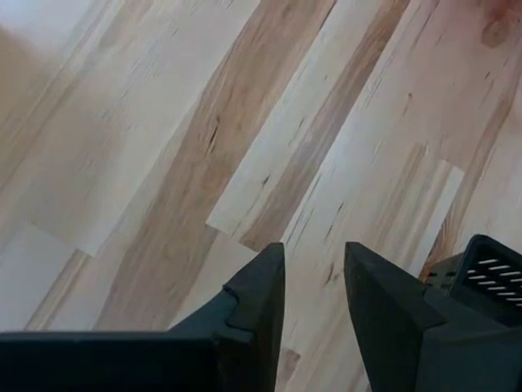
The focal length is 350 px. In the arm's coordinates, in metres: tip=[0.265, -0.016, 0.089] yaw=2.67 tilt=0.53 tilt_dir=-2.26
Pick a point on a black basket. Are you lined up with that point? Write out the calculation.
Black basket: pixel (487, 277)
Where the gripper would land: (282, 259)
Offset right in the picture ≈ 0.114 m
Offset up in the picture ≈ -0.010 m
Picture right, in the arm's axes = (cos(yaw), sin(yaw)) = (cos(2.67), sin(2.67)) = (-0.891, 0.454)
Picture up, in the arm's axes = (-sin(yaw), cos(yaw)) = (-0.454, -0.891)
Move = offset right × picture right + offset up × picture up = 0.114 × (-0.891, 0.454) + (-0.010) × (-0.454, -0.891) = (-0.097, 0.061) m
Target = tip + move = (0.265, -0.016) + (-0.097, 0.061) = (0.168, 0.045) m
Length of the move = √((-0.097)² + 0.061²) = 0.115 m
Lined up (within 0.02 m)? 0.115 ≥ 0.02, so no
